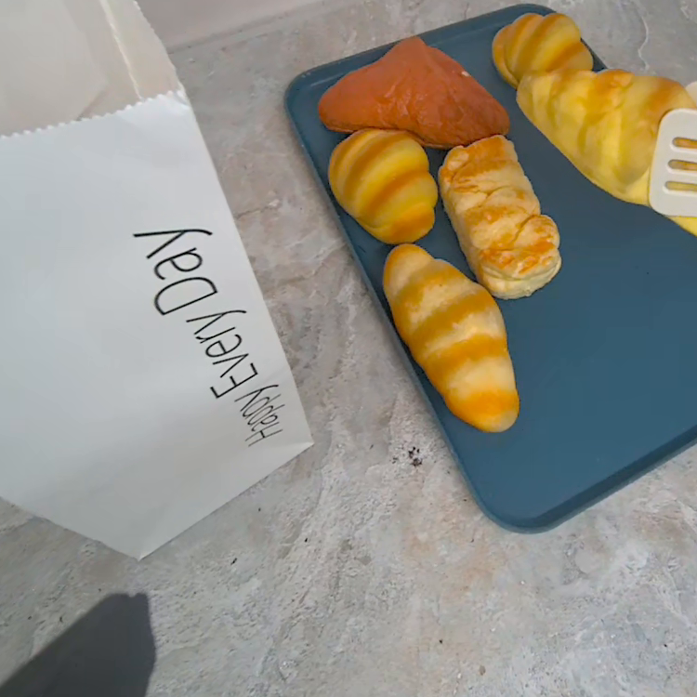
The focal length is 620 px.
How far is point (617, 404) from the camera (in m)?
0.409
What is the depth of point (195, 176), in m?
0.175
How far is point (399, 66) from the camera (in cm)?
48.5
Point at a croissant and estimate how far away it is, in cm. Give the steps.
Position in the image: (443, 311)
Opposite edges: (402, 245), (512, 423)
Apparent span = sqrt((512 - 402)**2 + (423 - 245)**2) = 209 px
Actual span ~ 13.0 cm
Distance = focal length * actual span / apparent span = 620 * 13.0 / 209 = 38.6 cm
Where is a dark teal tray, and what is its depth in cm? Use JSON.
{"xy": [660, 338], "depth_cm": 43.4}
